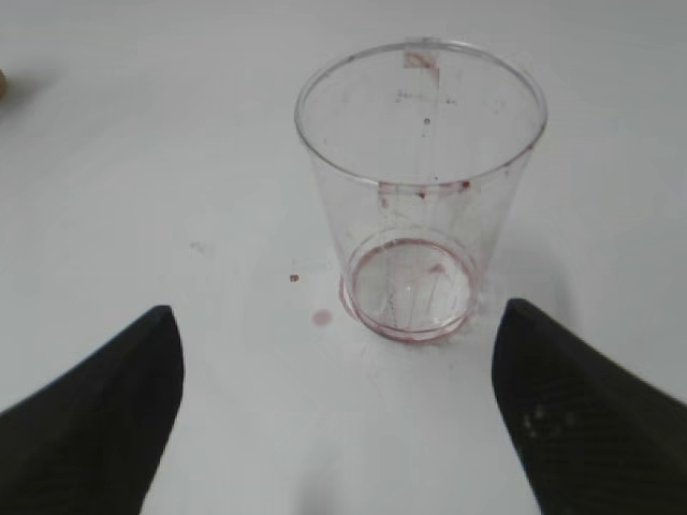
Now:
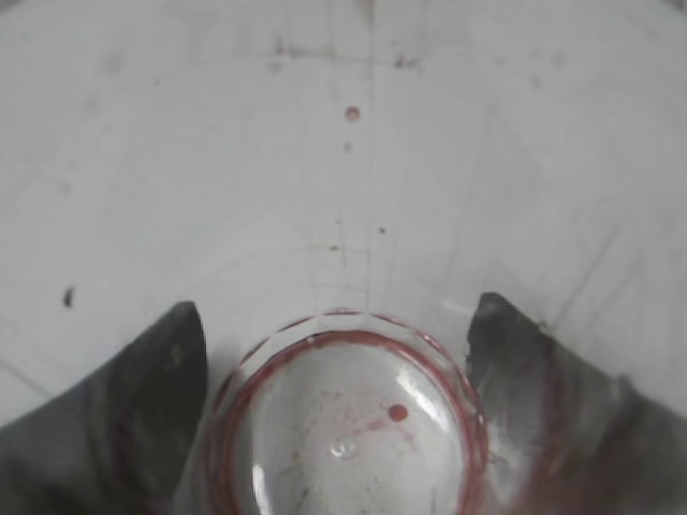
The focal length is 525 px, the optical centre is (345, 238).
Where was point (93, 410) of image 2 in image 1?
on the gripper
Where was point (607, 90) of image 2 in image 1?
[585, 131]
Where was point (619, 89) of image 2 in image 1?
[593, 131]
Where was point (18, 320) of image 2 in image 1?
[258, 213]
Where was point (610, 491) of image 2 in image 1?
on the gripper
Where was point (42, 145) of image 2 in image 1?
[263, 135]
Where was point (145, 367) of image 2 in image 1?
on the gripper
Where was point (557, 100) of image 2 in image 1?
[555, 135]
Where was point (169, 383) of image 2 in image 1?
on the gripper
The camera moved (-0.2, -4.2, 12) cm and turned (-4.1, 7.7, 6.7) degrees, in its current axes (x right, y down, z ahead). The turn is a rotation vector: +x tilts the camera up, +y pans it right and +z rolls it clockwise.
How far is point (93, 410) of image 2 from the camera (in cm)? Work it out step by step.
Same point in image 1: it moves with the camera, so can't triangulate
Estimated depth ≈ 7.8 cm
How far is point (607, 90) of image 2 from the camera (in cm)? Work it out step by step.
Same point in image 1: (585, 131)
Lens distortion: small
Without the rotation = (585, 131) rotated by (4.1, -7.7, -6.7) degrees = (492, 75)
Disparity in x = 492 - 607 = -115 px
Pixels from centre = 492 - 345 = 147 px
Depth = (focal length × move right - pixels from centre × move ahead) / disparity = (525 × (-0.2) - 147 × 12) / (-115) = (-105 - 1764) / (-115) = -1869 / (-115) = 16.3 cm
